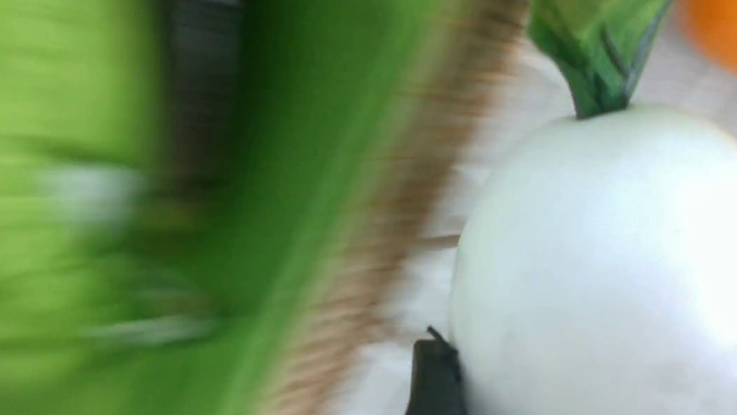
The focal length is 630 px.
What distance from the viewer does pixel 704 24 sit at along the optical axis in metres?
0.231

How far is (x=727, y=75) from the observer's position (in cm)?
23.7

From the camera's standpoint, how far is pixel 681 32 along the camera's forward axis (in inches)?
9.30

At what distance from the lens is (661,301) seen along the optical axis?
0.094 m

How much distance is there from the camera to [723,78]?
0.238 metres

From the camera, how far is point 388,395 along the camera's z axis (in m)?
0.295
